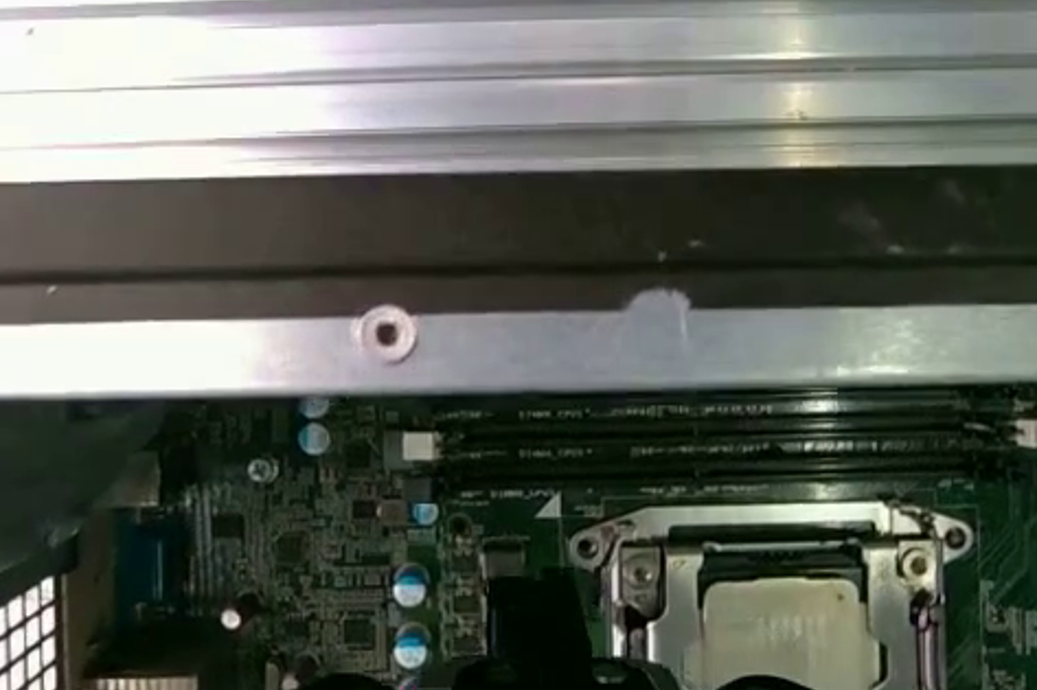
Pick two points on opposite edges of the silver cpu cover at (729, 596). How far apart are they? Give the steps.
True size: about 8.5 cm
Opposite edges: (601, 583), (941, 619)
Apparent size = sqrt((941 - 601)^2 + (619 - 583)^2) = 342 px
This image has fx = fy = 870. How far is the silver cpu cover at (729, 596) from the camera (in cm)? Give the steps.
Depth = focal length * true size / apparent size = 870 * 8.5 / 342 = 21.6 cm
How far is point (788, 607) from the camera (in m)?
0.211
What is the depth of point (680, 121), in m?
0.252
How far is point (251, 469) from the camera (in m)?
0.217
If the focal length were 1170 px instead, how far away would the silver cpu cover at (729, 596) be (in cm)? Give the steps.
Depth = focal length * true size / apparent size = 1170 * 8.5 / 342 = 29.1 cm
